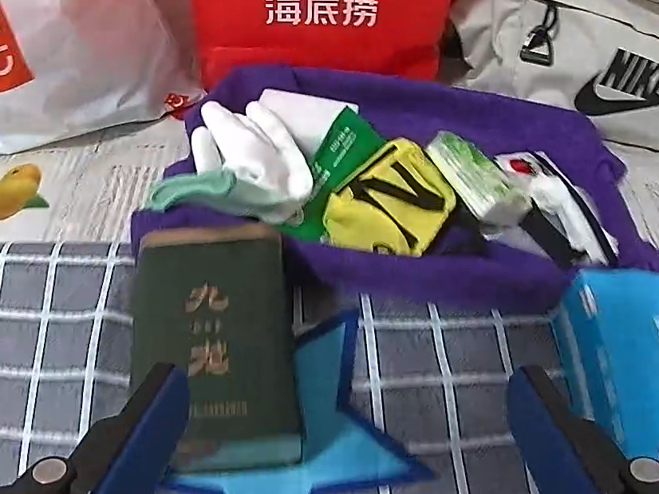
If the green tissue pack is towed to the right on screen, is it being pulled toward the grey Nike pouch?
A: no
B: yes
B
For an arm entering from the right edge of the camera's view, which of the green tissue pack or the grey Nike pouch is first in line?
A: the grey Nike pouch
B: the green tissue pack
A
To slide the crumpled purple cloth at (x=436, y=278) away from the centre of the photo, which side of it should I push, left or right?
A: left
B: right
A
